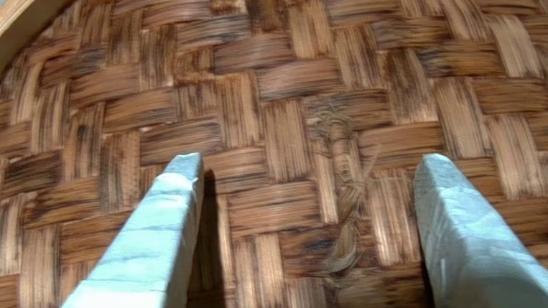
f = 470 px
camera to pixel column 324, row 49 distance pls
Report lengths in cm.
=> 16.1 centimetres.
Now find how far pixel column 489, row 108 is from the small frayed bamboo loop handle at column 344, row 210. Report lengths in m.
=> 0.057 metres.
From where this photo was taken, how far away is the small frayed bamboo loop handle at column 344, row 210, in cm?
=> 13.6 centimetres.
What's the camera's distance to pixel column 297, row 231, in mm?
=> 135 millimetres.
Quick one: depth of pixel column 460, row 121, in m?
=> 0.146 metres.
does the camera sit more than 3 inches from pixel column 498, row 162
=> Yep.
